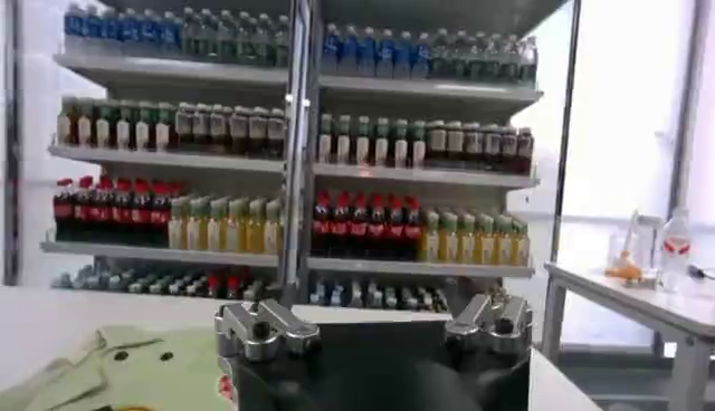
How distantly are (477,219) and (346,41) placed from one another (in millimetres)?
877

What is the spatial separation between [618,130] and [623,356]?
132.9cm

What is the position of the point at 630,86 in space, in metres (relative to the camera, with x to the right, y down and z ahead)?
(1.484, -0.697, 2.021)

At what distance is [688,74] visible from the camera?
6.598 feet

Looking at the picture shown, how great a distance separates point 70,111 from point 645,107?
2.765m

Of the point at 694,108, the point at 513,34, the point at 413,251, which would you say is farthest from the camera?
the point at 694,108

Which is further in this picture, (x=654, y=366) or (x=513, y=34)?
(x=654, y=366)

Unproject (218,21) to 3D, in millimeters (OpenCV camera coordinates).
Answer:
(-560, -744, 1431)

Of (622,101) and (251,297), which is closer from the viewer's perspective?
(251,297)

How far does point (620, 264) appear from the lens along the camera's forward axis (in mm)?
1157

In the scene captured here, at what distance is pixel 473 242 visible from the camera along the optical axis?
4.720ft

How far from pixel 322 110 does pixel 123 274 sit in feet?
3.448

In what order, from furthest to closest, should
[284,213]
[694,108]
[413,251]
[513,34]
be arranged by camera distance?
[694,108] > [513,34] > [413,251] > [284,213]

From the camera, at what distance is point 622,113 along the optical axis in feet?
6.654

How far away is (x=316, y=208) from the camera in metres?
1.421

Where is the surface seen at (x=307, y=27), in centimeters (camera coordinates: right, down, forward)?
(-19.8, -67.7, 134.5)

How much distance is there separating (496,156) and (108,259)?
5.628 ft

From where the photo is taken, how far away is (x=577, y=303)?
215.2 centimetres

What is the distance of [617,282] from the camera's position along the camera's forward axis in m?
1.076

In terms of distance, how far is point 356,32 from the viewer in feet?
4.897

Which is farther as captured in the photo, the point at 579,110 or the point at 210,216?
the point at 579,110

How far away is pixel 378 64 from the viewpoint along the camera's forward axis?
149.0cm

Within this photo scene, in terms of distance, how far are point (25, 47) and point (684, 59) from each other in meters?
3.534
